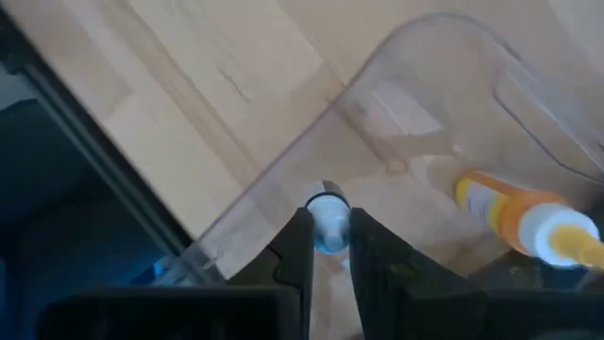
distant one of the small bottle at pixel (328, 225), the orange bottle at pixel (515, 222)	the orange bottle
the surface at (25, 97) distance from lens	0.274 meters
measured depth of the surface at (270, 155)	0.256 meters
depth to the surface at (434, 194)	0.243 meters
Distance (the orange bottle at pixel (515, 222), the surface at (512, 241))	0.011 meters
